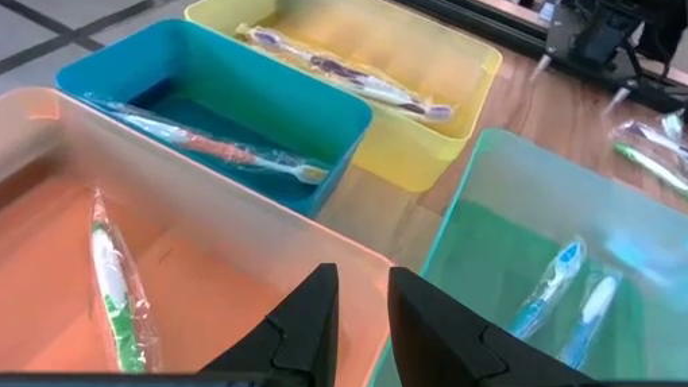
1. If the image were rotated 180 degrees, which side would the green bin at pixel (565, 287) be on, left or right?
left
2. Reading the photo right to left like a line of Arabic text, do you come to the orange bin at pixel (18, 287) before or after the photo's centre?
after
3. For the orange bin at pixel (18, 287) to come late in a sideways sweep across the picture, which side should the sweep start on, left or right?
right
